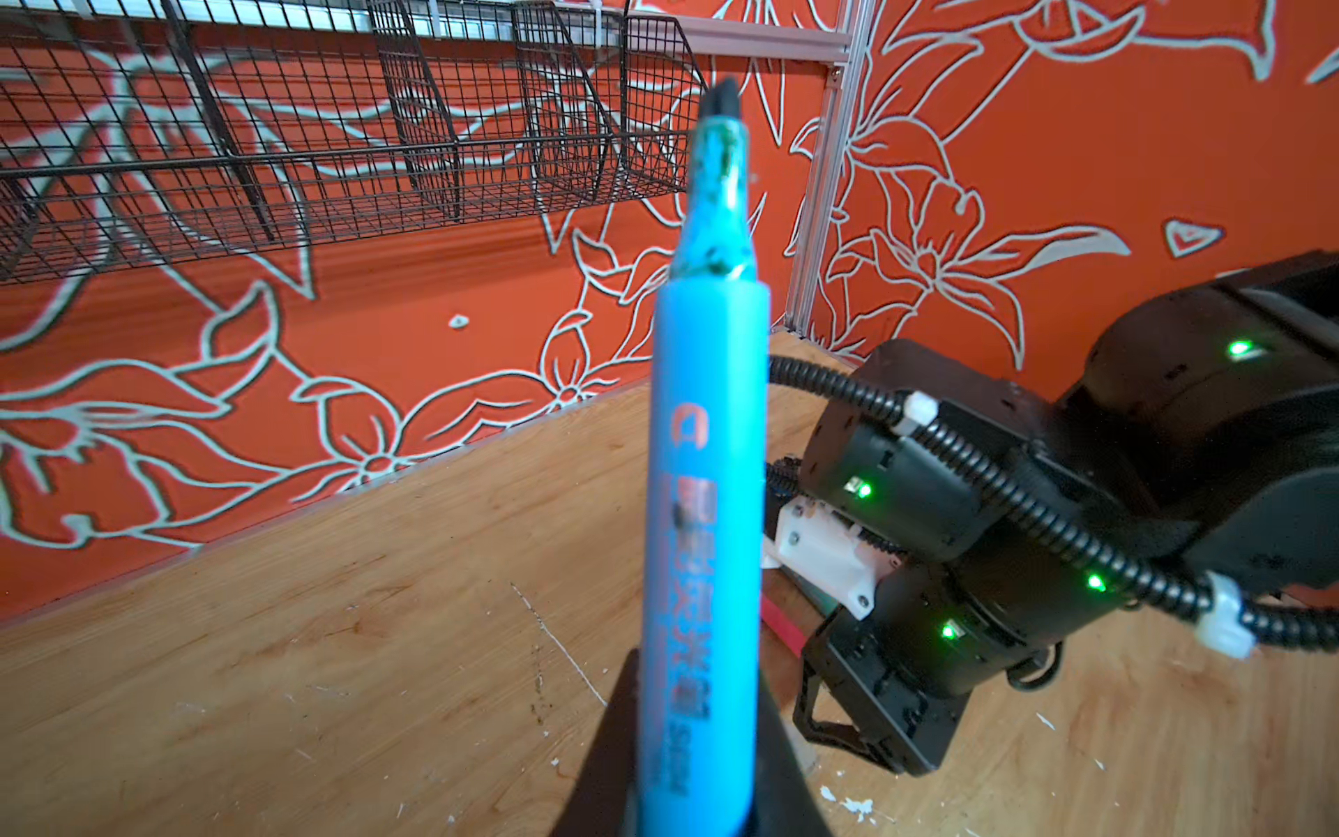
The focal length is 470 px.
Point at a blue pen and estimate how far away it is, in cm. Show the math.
Location: (706, 471)
Opposite edges: (649, 457), (764, 460)
Size in pixels = √((764 - 649)² + (460 - 457)²) = 115 px
True size ≈ 1.4 cm
Distance from the camera = focal length · true size / size in pixels = 470 · 1.4 / 115 = 5.7 cm
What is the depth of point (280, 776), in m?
0.302
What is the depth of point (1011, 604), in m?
0.171
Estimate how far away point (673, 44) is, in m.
0.476
